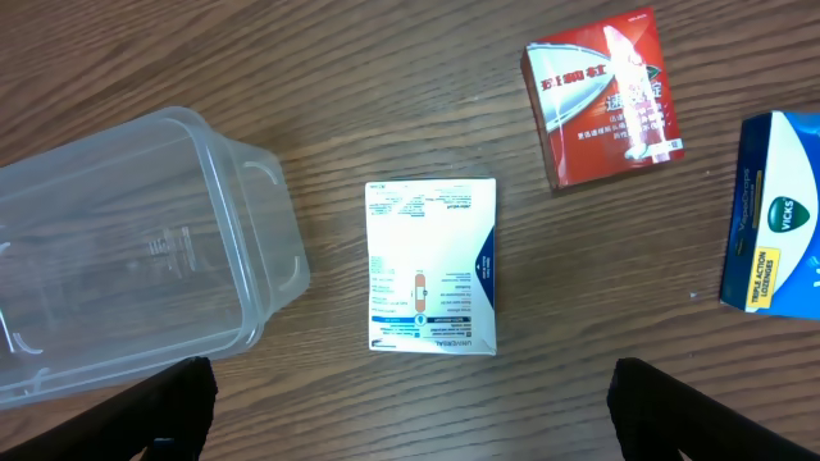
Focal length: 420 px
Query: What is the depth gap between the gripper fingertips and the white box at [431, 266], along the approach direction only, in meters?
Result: I'd say 0.15 m.
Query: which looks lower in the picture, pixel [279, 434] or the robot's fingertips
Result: Pixel [279, 434] is lower in the picture.
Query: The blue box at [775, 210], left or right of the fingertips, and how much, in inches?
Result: Around 8 in right.
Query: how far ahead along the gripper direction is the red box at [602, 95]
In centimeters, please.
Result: The red box at [602, 95]: 18 cm.
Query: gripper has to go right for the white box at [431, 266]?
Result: Yes
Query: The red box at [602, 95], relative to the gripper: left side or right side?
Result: Pretty sure it's right.
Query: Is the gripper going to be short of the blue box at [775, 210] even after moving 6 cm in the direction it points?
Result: Yes
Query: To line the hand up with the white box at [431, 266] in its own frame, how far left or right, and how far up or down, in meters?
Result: Move 0.01 m right and 0.06 m down.
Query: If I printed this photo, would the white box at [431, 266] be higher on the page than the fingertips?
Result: Yes.
